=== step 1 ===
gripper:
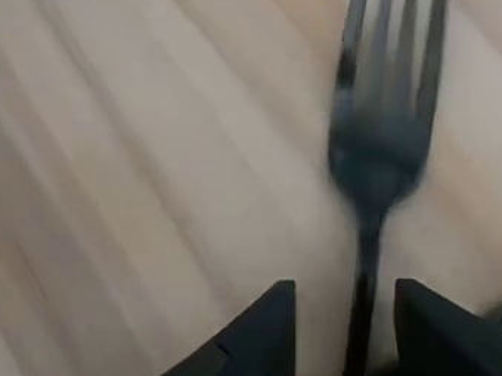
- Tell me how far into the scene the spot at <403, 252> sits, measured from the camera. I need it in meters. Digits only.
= 0.111
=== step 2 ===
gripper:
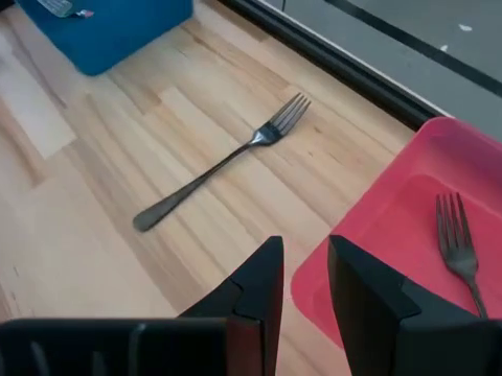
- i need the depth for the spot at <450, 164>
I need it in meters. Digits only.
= 0.284
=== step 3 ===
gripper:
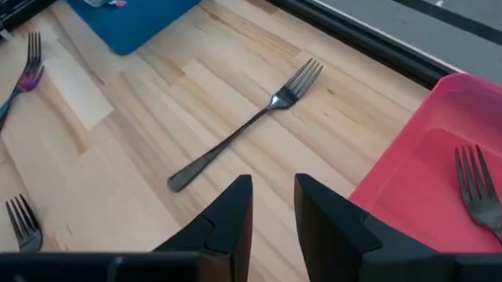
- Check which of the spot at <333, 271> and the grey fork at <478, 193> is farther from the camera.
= grey fork at <478, 193>
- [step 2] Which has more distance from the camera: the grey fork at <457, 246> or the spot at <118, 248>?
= spot at <118, 248>
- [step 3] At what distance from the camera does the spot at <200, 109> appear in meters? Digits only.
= 0.372
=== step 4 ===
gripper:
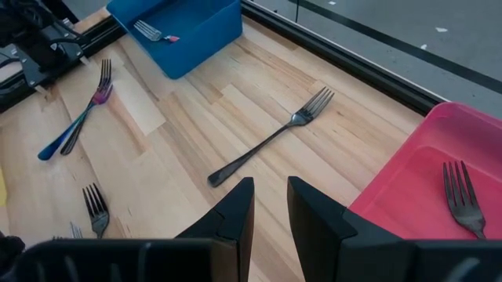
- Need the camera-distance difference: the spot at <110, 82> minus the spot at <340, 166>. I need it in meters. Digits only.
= 0.189
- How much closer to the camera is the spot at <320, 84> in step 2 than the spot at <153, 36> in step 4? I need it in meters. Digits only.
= 0.157
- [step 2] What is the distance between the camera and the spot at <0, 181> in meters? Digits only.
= 0.379
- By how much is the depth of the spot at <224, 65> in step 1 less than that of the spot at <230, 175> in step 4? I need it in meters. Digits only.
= 0.206
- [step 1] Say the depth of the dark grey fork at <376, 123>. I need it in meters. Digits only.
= 0.118
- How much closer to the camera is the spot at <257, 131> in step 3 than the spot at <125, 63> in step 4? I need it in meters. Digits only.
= 0.176
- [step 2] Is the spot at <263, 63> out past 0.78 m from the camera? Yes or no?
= No
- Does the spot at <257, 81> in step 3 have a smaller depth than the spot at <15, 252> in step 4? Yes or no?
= No
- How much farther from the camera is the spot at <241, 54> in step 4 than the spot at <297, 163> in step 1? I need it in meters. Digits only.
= 0.335
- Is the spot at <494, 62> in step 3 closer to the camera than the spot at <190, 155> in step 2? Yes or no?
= No
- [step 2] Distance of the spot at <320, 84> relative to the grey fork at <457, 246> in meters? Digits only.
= 0.216
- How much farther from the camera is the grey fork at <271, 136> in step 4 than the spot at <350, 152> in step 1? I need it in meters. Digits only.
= 0.231
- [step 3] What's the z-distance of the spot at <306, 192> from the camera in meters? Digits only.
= 0.095
